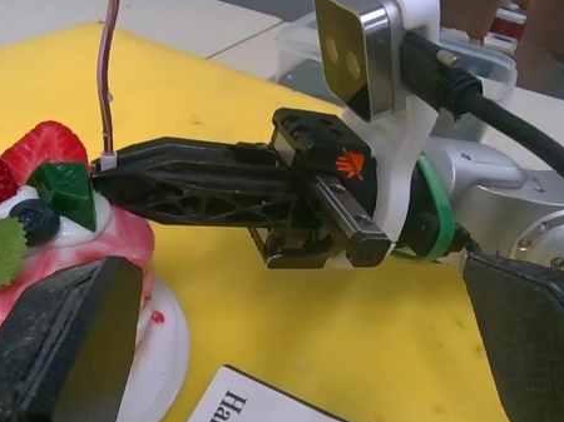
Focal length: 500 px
Find the depth of pixel (401,393). Measure in mm.
Answer: 219
Who's closer to the camera, pixel (357,69) or pixel (485,297)?
Answer: pixel (485,297)
camera to pixel (194,415) distance pls
Measure in mm.
Answer: 185
Is pixel (184,148) nearer to the point the photo was taken from than pixel (424,244)? (yes/no)
Answer: yes
Estimate how far from the lens pixel (108,229) is. Measure in mm.
Answer: 165
